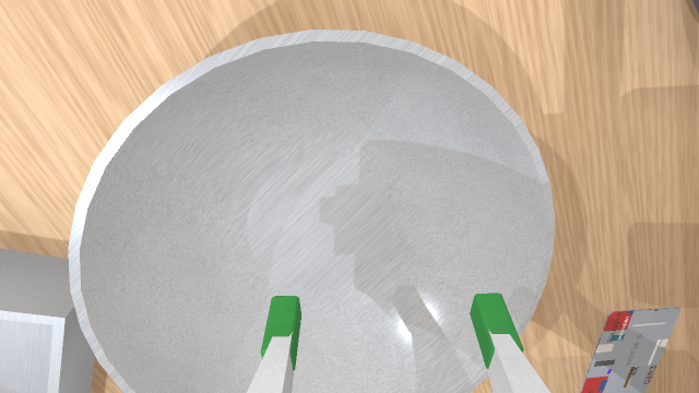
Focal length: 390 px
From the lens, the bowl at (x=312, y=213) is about 7.0 inches away.
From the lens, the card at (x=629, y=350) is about 10.0 inches away.
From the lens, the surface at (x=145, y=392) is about 5.5 inches away.
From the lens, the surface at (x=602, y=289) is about 9.1 inches away.
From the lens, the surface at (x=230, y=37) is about 5.9 inches away.
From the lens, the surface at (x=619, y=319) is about 9.6 inches away.
